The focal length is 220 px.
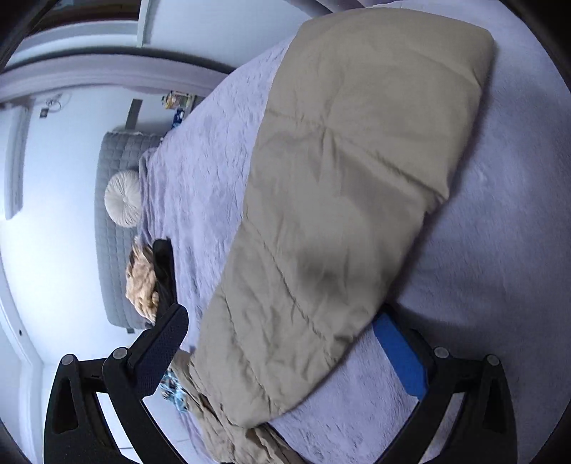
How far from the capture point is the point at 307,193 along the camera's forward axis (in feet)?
0.435

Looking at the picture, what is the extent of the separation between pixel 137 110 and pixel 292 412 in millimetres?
1958

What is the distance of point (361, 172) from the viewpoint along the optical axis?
10.3cm

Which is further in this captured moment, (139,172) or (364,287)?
(139,172)

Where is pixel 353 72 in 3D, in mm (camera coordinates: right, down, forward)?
(47, -107, 101)

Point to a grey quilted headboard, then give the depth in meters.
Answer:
[114,250], 1.346 meters

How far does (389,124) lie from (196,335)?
484 mm

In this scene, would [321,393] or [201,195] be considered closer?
[321,393]

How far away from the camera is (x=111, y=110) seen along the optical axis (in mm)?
1100

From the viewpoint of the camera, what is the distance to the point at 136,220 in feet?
4.043

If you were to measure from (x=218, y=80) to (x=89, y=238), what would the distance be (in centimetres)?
152.5

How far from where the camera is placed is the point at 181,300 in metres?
0.544

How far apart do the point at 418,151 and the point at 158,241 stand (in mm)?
872

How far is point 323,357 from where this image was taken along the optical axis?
0.124m

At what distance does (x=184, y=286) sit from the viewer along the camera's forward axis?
499 mm

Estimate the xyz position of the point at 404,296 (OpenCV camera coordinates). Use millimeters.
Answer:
(64, 26, 96)

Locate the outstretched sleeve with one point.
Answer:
[357,178]

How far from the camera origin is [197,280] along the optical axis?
0.394 metres

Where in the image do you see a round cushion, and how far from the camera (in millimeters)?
(123, 198), 1157 millimeters

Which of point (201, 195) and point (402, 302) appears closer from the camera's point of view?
point (402, 302)
